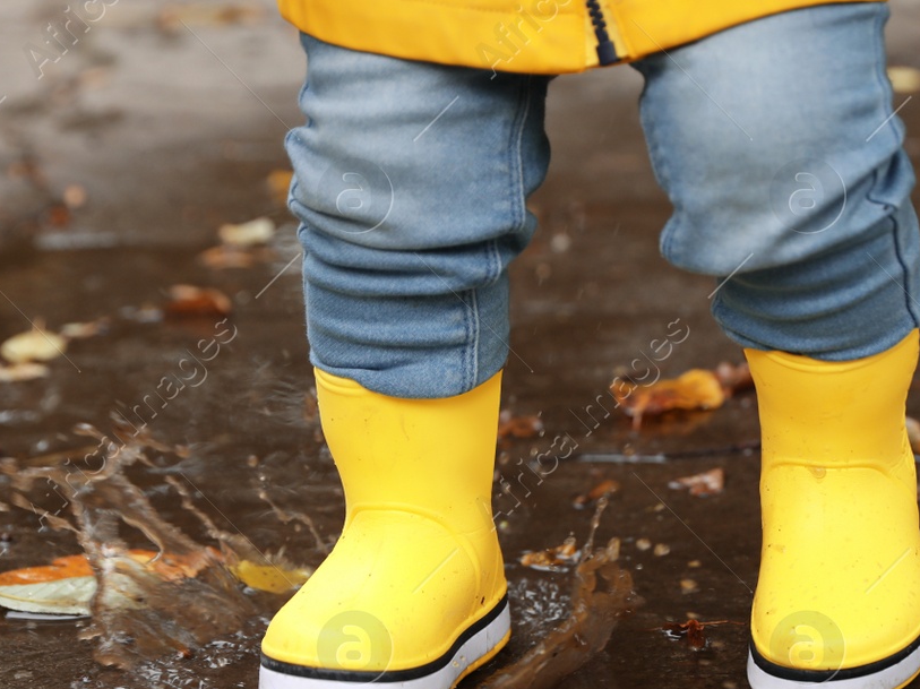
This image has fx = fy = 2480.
The depth of the blue jeans at (716, 156) is 1.12 meters.
Measured in 3D, the distance from the yellow rubber boot at (837, 531) to the blue jeans at (716, 156) is 0.22 meters.
Taking depth into account, pixel (448, 301) and the boot sole at (385, 685) are 0.19 meters apart.
The camera is separated from the yellow rubber boot at (837, 531) by 1.24 meters.
Measured from the camera, the boot sole at (385, 685) is 1.20 meters away.
From the viewpoint of this photo, pixel (289, 647) is 1.20 meters away.
The depth at pixel (519, 507) is 1.45 meters.
From where the picture was taken, pixel (448, 301) is about 1.21 meters away.
